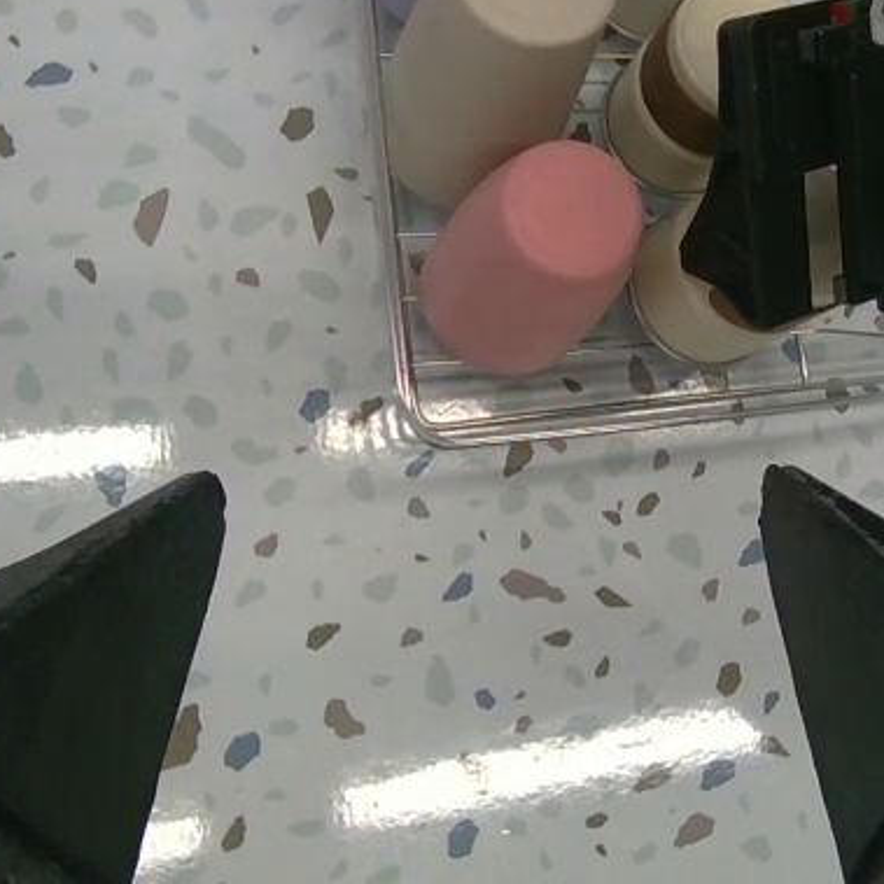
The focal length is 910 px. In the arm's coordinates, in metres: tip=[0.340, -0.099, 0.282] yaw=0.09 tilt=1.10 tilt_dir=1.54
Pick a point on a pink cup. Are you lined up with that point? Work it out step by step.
Pink cup: pixel (532, 260)
Spot straight below the gripper: (367, 531)
Offset right in the image ≈ 0.041 m
Offset up in the image ≈ 0.085 m
Image right, in the arm's axes = (cos(yaw), sin(yaw)) = (cos(0.09), sin(0.09)) = (0.996, 0.090)
Image up, in the arm's axes = (-sin(yaw), cos(yaw)) = (-0.090, 0.996)
Move = offset right × image right + offset up × image up = 0.041 × (0.996, 0.090) + 0.085 × (-0.090, 0.996) = (0.033, 0.088) m
Target = tip + move = (0.340, -0.099) + (0.033, 0.088) = (0.373, -0.011) m
Distance to move = √(0.033² + 0.088²) = 0.094 m
Lined up (within 0.02 m)? 0.094 ≥ 0.02, so no
